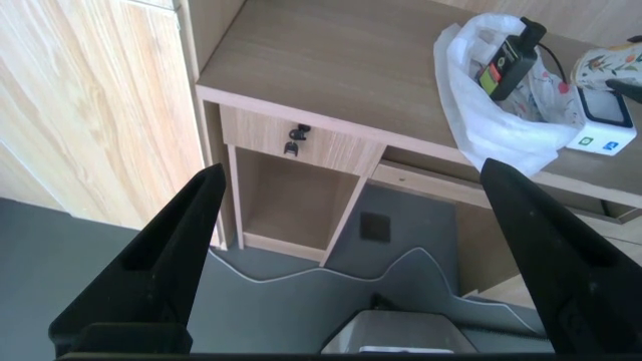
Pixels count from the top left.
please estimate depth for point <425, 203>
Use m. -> 1.311
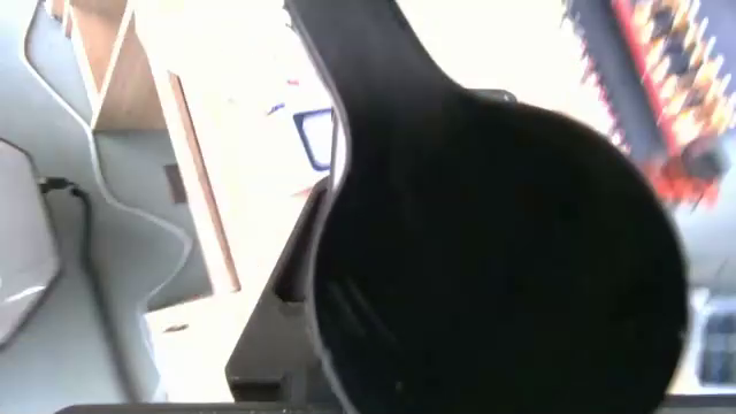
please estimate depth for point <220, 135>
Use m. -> 0.438
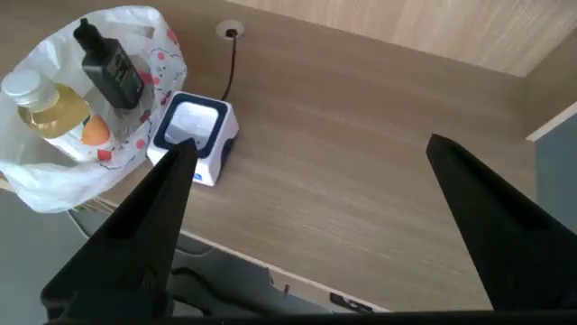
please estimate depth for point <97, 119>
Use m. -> 0.363
